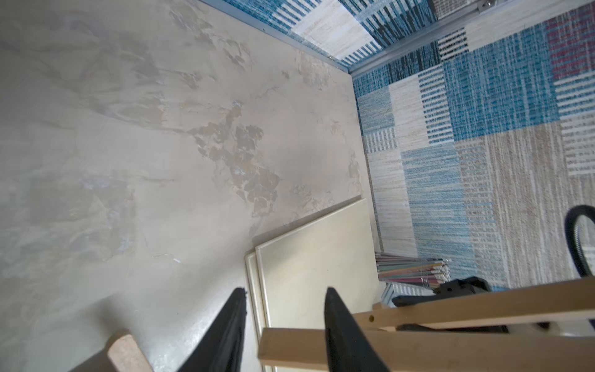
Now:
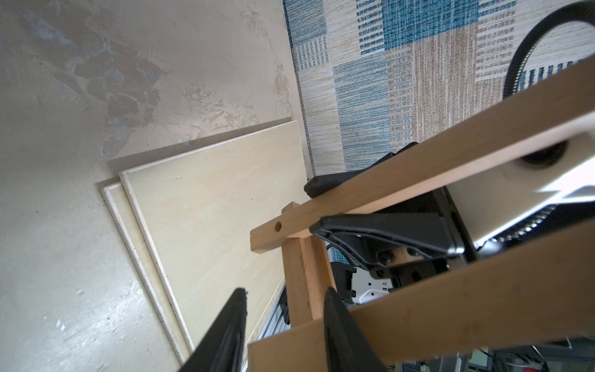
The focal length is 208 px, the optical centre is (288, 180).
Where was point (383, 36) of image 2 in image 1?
[452, 130]
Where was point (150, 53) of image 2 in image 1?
[276, 169]
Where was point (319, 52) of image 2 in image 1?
[388, 140]
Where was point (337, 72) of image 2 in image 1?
[405, 156]
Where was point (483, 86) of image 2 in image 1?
[581, 180]
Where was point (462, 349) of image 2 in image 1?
moved
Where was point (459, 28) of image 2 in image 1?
[537, 125]
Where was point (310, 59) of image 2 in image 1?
[379, 145]
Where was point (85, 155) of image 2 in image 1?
[241, 236]
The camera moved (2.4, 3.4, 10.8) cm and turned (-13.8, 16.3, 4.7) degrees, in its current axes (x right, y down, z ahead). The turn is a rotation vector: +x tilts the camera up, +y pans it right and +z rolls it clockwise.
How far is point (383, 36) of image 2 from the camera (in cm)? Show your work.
Match in image 1: (452, 130)
Lens distortion: small, but non-square pixels can throw off triangulation
Depth by eye ≈ 55.0 cm
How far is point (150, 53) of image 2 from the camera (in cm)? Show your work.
Match in image 1: (276, 169)
Lens distortion: small, but non-square pixels can throw off triangulation
Depth by eye ≈ 23.2 cm
